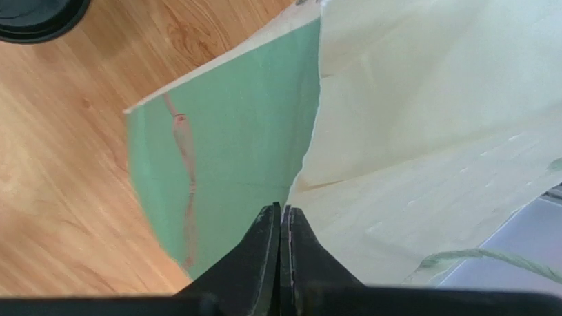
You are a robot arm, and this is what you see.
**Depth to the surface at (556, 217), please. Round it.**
62 cm

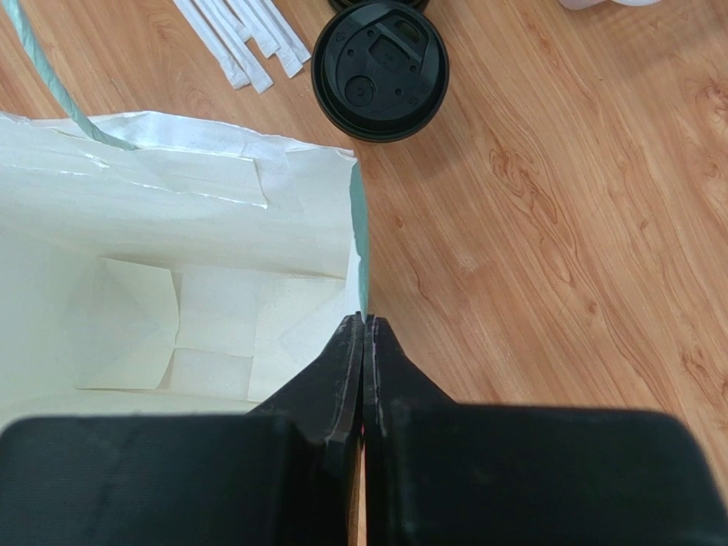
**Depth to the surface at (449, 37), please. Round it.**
40 cm

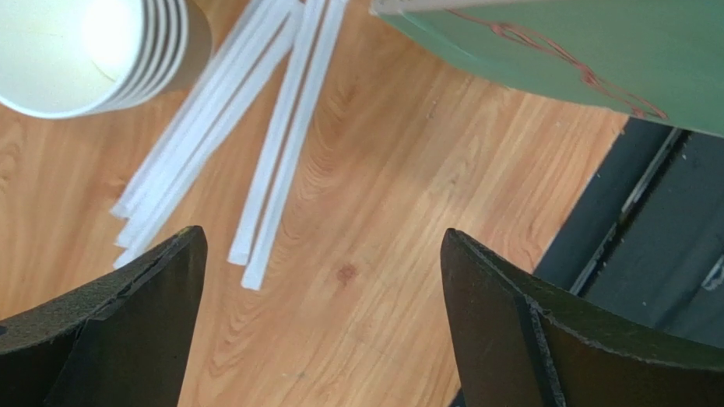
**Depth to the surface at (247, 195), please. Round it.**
36 cm

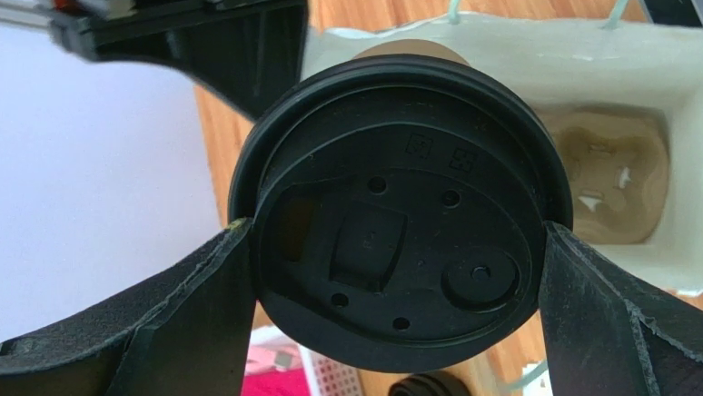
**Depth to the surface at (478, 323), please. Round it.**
15 cm

